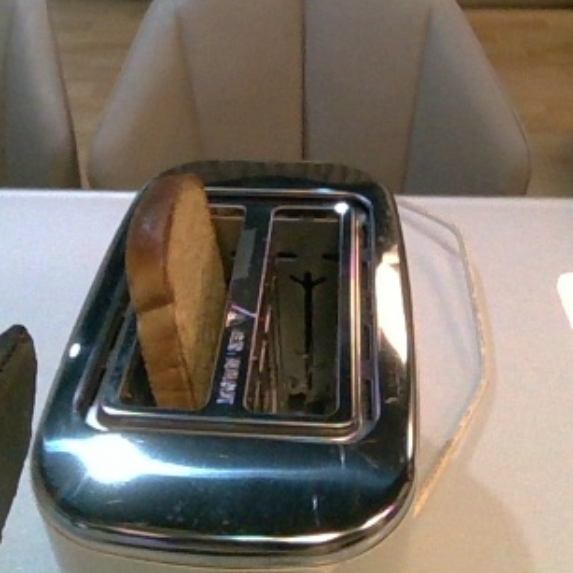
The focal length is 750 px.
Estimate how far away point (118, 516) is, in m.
0.263
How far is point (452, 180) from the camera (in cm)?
86.9
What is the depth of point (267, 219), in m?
0.412
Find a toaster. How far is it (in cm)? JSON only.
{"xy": [243, 514], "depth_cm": 26.0}
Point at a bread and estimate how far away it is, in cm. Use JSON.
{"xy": [172, 252], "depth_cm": 32.6}
